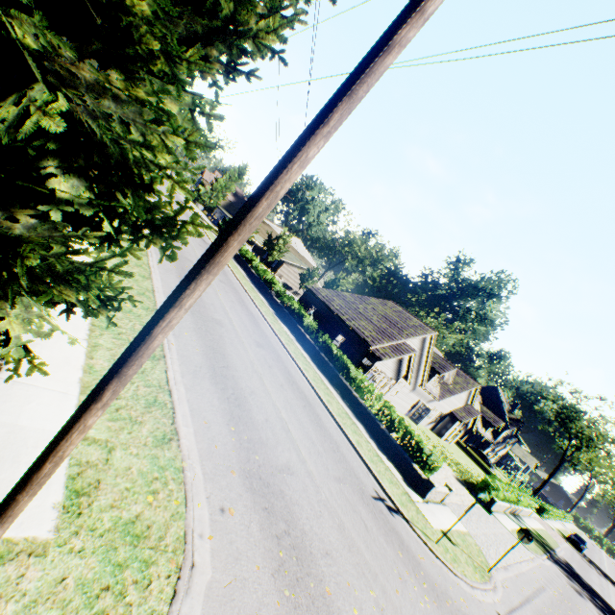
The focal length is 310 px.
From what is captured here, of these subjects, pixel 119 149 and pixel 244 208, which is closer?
pixel 244 208

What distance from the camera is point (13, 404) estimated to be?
14.8ft

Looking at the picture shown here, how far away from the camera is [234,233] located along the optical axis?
263 centimetres

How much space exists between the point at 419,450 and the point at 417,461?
22.1 inches

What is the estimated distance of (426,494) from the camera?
1383 cm

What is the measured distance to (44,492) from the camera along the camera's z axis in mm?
3891

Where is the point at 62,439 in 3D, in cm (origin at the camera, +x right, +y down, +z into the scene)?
(-224, 121, 282)

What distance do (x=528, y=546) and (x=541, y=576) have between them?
167 inches

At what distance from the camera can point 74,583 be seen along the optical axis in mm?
3381

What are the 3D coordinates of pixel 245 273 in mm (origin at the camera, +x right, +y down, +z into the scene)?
(-6702, -3689, 33250)

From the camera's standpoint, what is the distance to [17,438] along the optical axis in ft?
13.7

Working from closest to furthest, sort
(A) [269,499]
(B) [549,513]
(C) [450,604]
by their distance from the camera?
1. (A) [269,499]
2. (C) [450,604]
3. (B) [549,513]

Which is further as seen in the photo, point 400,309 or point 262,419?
point 400,309

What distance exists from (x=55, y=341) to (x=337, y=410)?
41.2ft

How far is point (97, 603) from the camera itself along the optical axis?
3381 millimetres

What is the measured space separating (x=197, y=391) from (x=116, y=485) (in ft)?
12.5

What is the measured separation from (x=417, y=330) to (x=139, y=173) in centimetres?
2523

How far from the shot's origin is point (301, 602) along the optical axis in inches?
208

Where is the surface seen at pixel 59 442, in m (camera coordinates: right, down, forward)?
(-2.28, 1.24, 2.82)

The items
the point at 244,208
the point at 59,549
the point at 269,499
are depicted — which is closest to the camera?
the point at 244,208

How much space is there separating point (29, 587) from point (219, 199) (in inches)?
2804

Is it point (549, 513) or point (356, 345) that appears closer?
point (356, 345)

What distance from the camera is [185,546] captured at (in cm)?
458
